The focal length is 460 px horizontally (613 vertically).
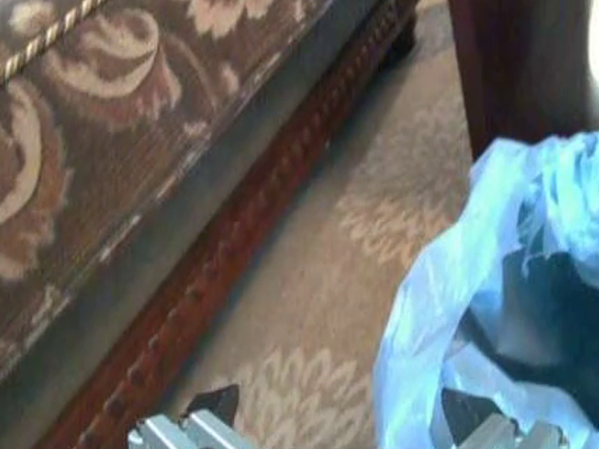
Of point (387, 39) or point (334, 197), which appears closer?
point (334, 197)

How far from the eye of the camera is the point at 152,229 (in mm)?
635

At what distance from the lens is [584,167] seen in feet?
1.010

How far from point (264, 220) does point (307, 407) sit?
265mm

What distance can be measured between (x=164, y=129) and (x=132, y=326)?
204 millimetres

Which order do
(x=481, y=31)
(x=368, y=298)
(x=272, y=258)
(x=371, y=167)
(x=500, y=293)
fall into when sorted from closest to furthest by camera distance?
(x=500, y=293) → (x=481, y=31) → (x=368, y=298) → (x=272, y=258) → (x=371, y=167)

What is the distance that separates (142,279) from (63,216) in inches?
6.74

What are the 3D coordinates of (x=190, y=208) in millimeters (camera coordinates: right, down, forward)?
(-161, -18, 688)

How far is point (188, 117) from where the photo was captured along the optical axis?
0.576m

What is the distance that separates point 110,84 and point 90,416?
296mm

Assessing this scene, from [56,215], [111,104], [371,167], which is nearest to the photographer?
[56,215]

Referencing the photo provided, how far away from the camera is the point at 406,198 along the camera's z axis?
84.6cm

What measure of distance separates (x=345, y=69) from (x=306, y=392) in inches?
22.76

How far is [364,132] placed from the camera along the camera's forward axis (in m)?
1.075

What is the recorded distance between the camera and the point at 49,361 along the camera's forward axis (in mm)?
530

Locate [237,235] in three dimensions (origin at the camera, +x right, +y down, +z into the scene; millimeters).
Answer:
(-97, 13, 738)

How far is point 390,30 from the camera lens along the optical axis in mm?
1161

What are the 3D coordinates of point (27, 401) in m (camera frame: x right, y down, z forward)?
(-0.301, 0.148, 0.511)

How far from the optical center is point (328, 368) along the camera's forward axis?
0.653 meters

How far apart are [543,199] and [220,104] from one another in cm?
42.0

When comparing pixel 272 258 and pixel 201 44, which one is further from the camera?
pixel 272 258

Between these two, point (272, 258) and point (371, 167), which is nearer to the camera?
point (272, 258)

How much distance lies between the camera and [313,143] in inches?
36.00
